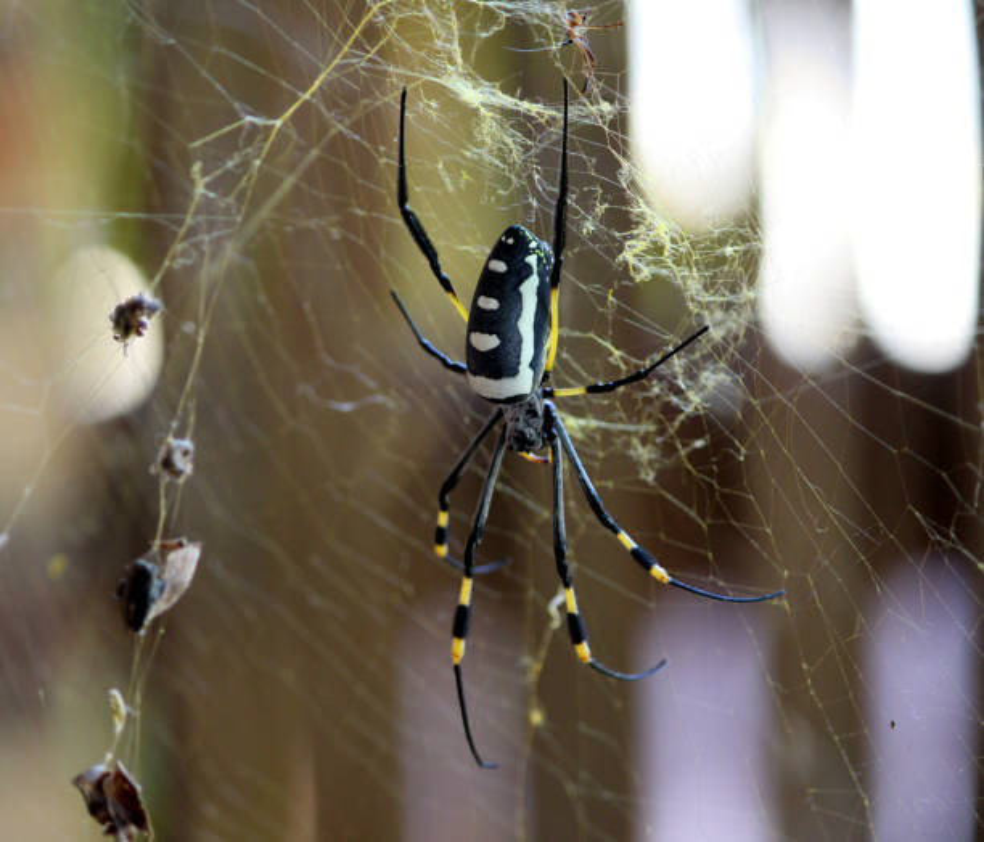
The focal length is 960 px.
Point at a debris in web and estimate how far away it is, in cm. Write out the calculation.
Position in the image: (158, 582)
Edge pixels: (124, 621), (193, 542)
Apparent span = sqrt((193 - 124)^2 + (621 - 542)^2) = 105 px
Real span ≈ 1.6 cm
Distance from the camera = focal length * real span / apparent span = 960 * 1.6 / 105 = 14.6 cm
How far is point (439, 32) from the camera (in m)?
0.145
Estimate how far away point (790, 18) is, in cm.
17.5
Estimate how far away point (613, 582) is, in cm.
20.2
